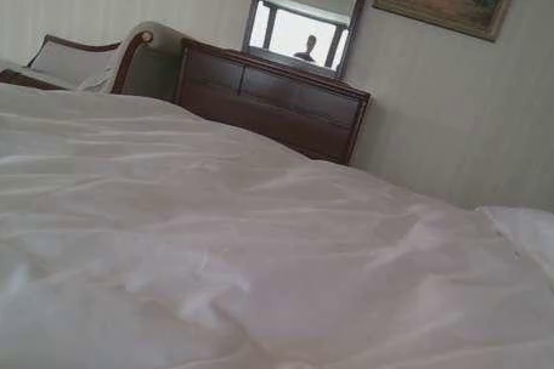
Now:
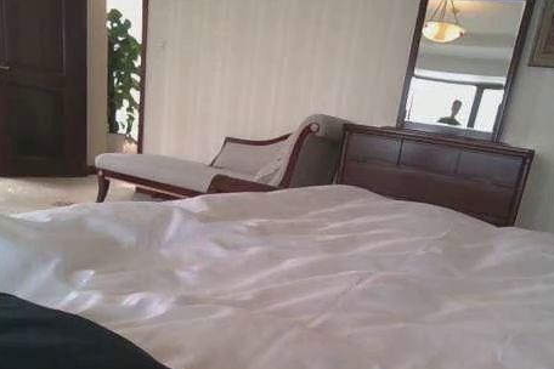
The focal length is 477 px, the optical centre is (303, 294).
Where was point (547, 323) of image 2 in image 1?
[284, 240]
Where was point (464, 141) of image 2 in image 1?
[306, 75]
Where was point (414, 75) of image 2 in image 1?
[262, 0]
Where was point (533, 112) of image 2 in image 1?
[374, 56]
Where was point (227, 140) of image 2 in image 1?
[48, 39]
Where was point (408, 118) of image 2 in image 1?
[259, 45]
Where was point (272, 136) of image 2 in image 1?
[103, 42]
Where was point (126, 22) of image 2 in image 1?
out of view
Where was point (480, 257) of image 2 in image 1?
[262, 180]
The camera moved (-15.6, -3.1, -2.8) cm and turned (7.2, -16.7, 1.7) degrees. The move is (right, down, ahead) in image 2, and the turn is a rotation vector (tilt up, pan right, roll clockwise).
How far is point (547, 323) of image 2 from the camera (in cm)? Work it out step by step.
Same point in image 1: (284, 240)
Lens distortion: small
Without the rotation = (284, 240) rotated by (-7.2, 16.7, -1.7) degrees = (425, 298)
Shift in x = 425 - 547 = -122 px
Pixels from centre = 425 - 303 = 122 px
Depth = (focal length * move right - pixels from centre * move ahead) / shift = (477 * (-15.6) - 122 * (-2.8)) / (-122) = (-7441.2 - (-341.6)) / (-122) = -7099.6 / (-122) = 58.2 cm
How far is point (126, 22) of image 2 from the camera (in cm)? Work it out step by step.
Same point in image 1: out of view, so can't triangulate
Depth: about 496.4 cm
